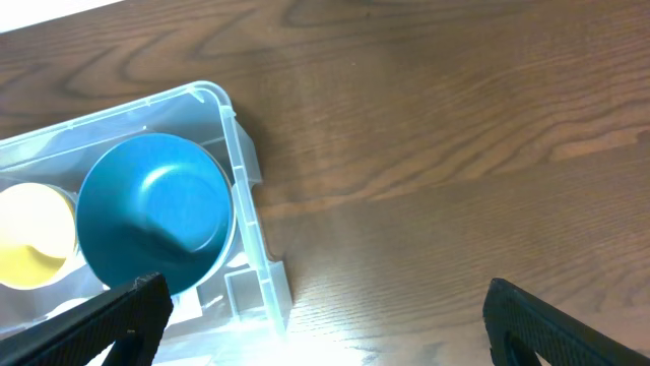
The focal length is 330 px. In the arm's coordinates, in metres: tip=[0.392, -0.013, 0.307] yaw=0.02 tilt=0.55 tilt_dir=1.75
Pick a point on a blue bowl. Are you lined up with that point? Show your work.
Blue bowl: at (156, 218)
Spot straight below the gripper: (347, 238)
Offset right in the picture: about -0.228 m
Offset up in the picture: about 0.024 m
Picture right, in the arm's axes = (cos(yaw), sin(yaw)) = (cos(0.02), sin(0.02)) = (1.000, 0.020)
Picture up, in the arm's axes = (-sin(yaw), cos(yaw)) = (-0.020, 1.000)
Move = offset right * picture right + offset up * picture up = -0.228 * (1.000, 0.020) + 0.024 * (-0.020, 1.000) = (-0.228, 0.019) m
Goal = tip + move = (0.392, -0.013) + (-0.228, 0.019) = (0.164, 0.006) m
Distance to move = sqrt((-0.228)^2 + 0.019^2) = 0.229 m
Lined up (within 0.02 m)? 0.229 >= 0.02, so no
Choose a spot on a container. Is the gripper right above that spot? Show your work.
Container: at (229, 319)
Spot straight below the gripper: (347, 238)
Offset right in the picture: about -0.149 m
Offset up in the picture: about -0.102 m
Picture right, in the arm's axes = (cos(yaw), sin(yaw)) = (cos(0.02), sin(0.02)) = (1.000, 0.020)
Picture up, in the arm's axes = (-sin(yaw), cos(yaw)) = (-0.020, 1.000)
Move = offset right * picture right + offset up * picture up = -0.149 * (1.000, 0.020) + (-0.102) * (-0.020, 1.000) = (-0.147, -0.105) m
Goal = tip + move = (0.392, -0.013) + (-0.147, -0.105) = (0.245, -0.118) m
Distance to move = sqrt((-0.147)^2 + (-0.105)^2) = 0.181 m
Lined up (within 0.02 m)? 0.181 >= 0.02, so no
